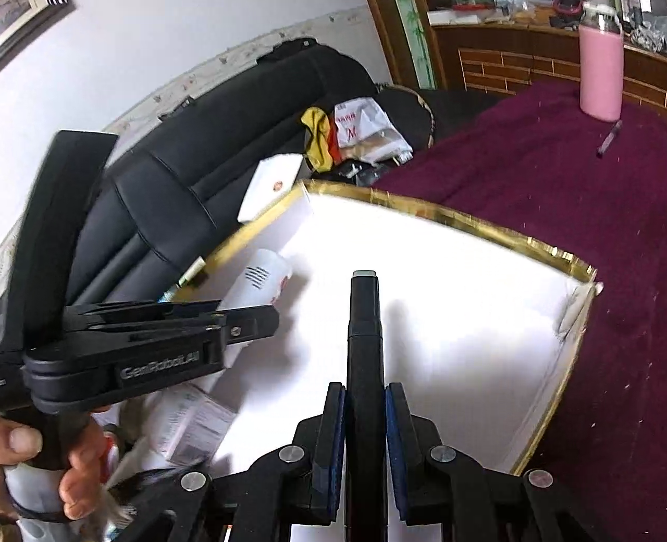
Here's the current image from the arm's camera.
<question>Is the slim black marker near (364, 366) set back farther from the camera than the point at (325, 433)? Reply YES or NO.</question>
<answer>YES</answer>
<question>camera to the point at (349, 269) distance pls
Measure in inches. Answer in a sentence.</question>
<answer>The depth at the point at (349, 269) is 8.7 inches.</answer>
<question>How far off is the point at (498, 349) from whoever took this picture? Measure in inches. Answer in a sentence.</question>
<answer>In this image, the depth of the point at (498, 349) is roughly 5.9 inches.</answer>
